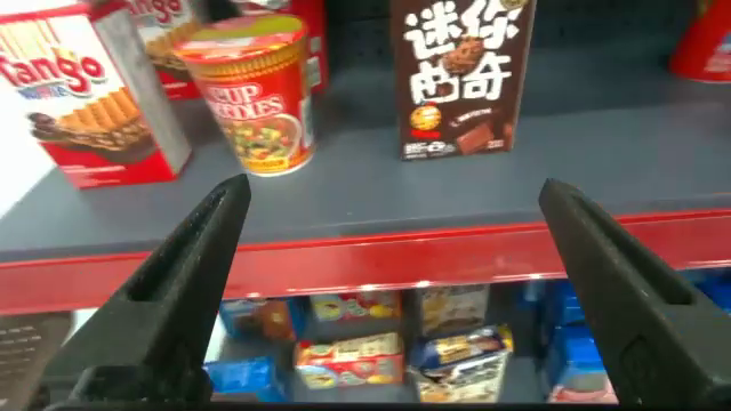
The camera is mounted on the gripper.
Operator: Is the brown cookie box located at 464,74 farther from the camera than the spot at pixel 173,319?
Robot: Yep.
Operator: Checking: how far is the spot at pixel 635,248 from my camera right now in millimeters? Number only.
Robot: 89
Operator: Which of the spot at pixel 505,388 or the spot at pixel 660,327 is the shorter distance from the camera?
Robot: spot at pixel 660,327
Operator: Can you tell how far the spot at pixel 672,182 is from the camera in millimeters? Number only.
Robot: 263
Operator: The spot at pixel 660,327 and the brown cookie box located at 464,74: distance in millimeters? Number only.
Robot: 225
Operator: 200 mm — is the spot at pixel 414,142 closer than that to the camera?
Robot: Nope.
